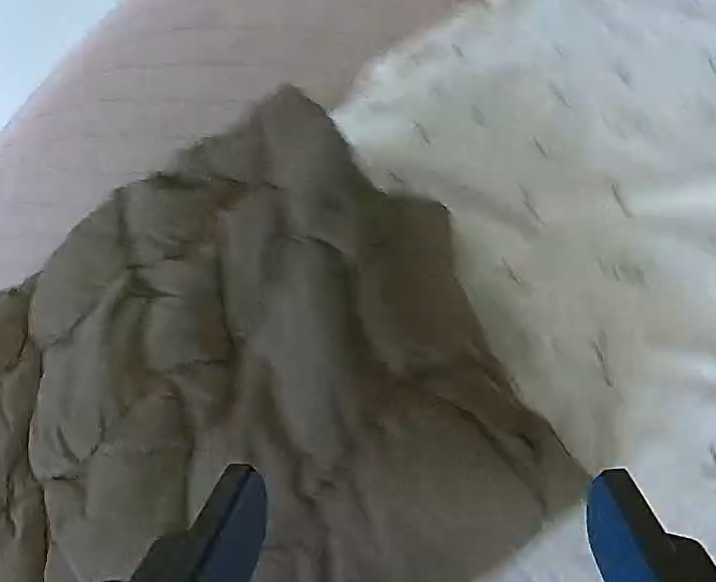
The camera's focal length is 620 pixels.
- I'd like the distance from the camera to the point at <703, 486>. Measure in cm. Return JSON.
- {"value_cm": 17.6}
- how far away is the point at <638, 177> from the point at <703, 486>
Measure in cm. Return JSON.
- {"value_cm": 16.3}
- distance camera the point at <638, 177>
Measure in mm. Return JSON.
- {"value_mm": 281}
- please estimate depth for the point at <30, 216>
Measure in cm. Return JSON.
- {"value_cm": 56.7}
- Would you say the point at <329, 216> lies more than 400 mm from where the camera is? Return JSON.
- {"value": false}
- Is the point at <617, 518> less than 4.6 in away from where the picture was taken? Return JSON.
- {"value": true}
